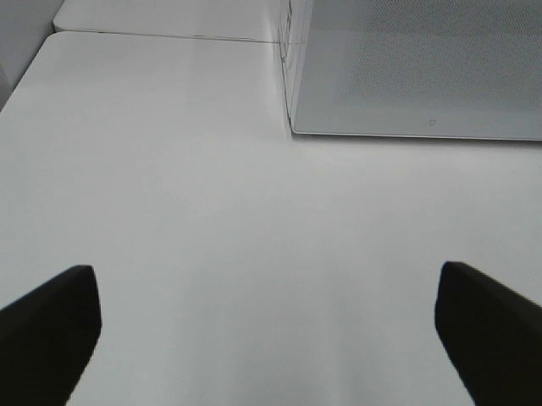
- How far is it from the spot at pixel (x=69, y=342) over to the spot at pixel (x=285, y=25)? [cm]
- 56.1 centimeters
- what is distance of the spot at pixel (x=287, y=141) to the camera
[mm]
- 518 millimeters
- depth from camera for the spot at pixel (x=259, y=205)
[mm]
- 444 millimeters
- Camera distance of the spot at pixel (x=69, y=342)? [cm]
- 10.3 centimeters
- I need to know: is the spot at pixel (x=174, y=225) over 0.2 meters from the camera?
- yes
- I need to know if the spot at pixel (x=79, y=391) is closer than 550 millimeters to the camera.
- yes
